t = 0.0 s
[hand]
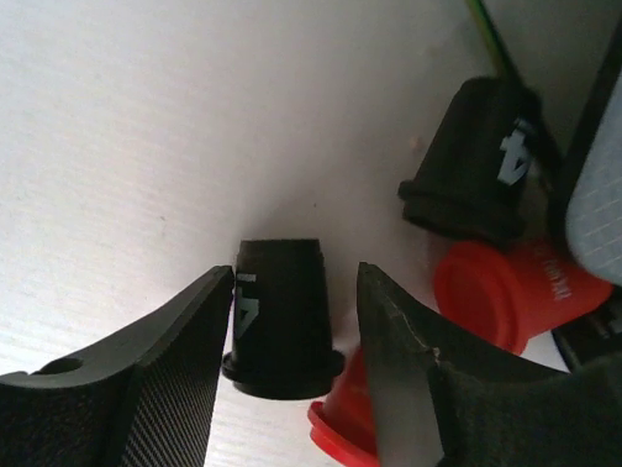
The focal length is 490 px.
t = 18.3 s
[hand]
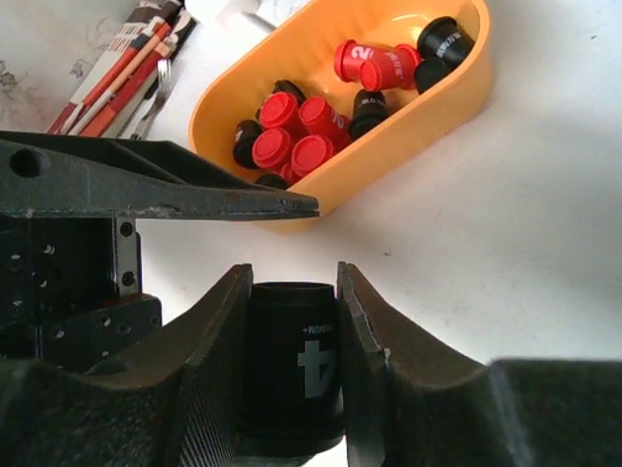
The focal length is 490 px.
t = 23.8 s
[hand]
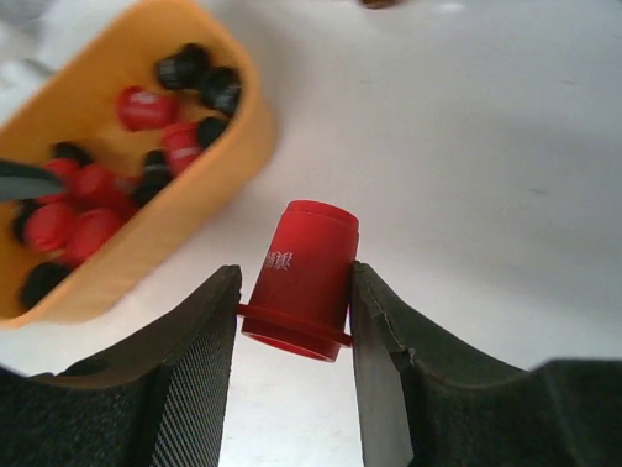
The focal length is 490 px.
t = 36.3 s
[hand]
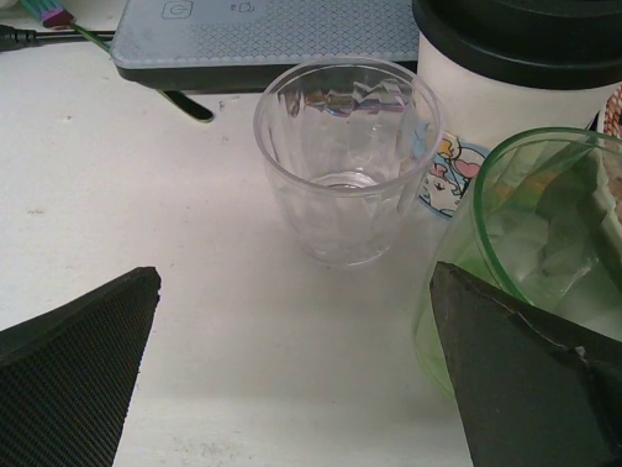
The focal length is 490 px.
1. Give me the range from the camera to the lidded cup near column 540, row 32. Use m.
0.150 m
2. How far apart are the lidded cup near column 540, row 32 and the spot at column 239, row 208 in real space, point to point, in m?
0.162 m
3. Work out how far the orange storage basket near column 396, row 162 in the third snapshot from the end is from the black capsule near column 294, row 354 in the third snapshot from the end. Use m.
0.266 m
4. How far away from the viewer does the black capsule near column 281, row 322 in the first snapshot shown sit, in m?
0.133 m
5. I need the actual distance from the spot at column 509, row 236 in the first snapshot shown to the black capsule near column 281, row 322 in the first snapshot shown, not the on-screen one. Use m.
0.066 m
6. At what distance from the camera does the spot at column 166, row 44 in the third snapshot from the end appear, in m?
0.595 m
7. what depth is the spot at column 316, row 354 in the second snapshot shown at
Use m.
0.124 m
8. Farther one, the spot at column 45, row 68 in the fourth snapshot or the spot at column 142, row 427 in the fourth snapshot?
the spot at column 45, row 68 in the fourth snapshot
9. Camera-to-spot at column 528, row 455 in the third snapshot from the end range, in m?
0.031 m
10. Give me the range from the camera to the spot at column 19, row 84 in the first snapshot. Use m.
0.139 m
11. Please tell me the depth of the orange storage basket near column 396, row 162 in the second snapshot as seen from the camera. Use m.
0.366 m
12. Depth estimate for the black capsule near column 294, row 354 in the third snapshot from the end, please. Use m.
0.123 m
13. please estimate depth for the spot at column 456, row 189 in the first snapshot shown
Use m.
0.128 m
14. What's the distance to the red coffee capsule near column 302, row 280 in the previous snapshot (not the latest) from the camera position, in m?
0.140 m
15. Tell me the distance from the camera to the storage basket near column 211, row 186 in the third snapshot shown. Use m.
0.307 m
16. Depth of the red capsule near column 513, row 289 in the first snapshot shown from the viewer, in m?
0.131 m
